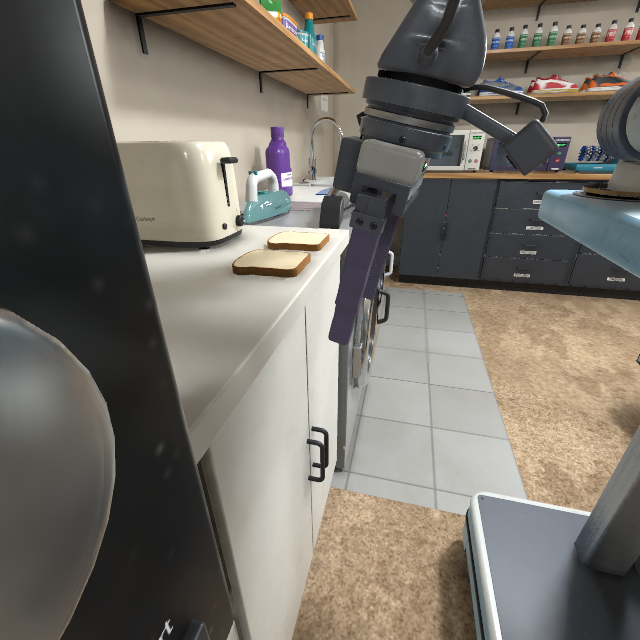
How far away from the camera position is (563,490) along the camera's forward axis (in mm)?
1168

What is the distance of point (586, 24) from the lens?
231.6cm

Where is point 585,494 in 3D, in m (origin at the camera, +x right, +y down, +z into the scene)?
(0.899, 0.591, 1.154)

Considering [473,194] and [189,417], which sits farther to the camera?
[473,194]

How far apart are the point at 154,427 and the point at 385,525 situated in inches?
47.03

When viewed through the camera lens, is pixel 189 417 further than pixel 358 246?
Yes

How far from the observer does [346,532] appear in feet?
3.441

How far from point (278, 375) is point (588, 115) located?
329.9 centimetres

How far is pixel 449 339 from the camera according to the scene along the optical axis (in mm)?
2081

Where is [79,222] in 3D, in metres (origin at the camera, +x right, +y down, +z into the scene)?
(-0.037, -0.015, 0.053)

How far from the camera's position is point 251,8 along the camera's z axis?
0.829 m

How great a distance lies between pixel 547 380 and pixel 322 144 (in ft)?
7.389

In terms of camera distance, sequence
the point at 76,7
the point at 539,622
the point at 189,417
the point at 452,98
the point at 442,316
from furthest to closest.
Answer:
the point at 442,316, the point at 539,622, the point at 189,417, the point at 452,98, the point at 76,7

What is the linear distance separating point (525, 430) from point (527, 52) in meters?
2.446

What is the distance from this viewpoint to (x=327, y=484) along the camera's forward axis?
102.4cm

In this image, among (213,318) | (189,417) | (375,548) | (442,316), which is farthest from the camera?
(442,316)

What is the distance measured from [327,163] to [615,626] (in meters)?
3.005

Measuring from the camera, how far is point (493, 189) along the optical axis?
241.9 centimetres

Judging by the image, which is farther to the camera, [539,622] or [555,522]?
[555,522]

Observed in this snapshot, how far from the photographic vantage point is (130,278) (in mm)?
64

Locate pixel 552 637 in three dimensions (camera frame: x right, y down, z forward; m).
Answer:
(0.443, 0.605, 0.650)

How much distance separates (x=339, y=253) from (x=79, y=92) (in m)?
0.693

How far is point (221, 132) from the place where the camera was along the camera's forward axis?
128.4cm
